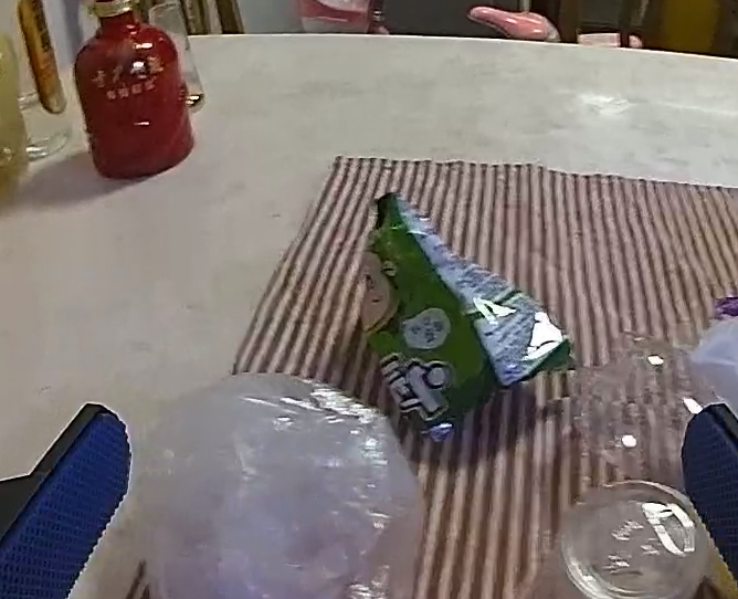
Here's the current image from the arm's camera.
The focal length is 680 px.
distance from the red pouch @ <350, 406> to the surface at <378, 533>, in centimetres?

not in view

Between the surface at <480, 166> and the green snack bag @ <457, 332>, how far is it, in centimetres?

approximately 25.6 cm

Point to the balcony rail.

not visible

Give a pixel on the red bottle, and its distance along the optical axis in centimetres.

<132, 88>, 52.4 cm

